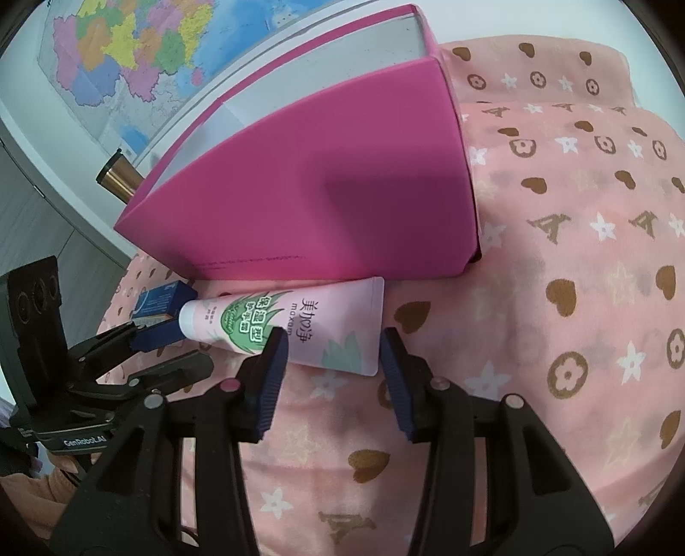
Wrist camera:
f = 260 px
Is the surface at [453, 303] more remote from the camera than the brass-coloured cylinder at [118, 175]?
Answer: no
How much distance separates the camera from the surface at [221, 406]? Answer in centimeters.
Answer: roughly 6.6 cm
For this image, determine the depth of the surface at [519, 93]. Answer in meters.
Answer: roughly 0.179 m
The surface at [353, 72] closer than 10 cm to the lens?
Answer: no
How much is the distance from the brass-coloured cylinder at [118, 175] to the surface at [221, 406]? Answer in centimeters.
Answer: roughly 56.8 cm
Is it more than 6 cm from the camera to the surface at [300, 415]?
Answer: yes
